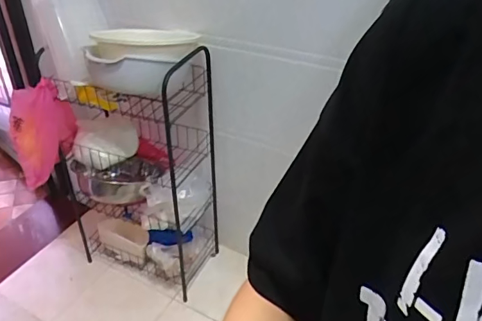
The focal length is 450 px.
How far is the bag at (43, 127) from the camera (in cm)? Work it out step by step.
Opposite edges: (13, 90), (45, 182)
Actual span: about 30.9 cm
Span in the image = sqrt((45 - 13)^2 + (182 - 90)^2) = 97 px
Depth = focal length * actual span / span in the image = 450 * 30.9 / 97 = 143.4 cm
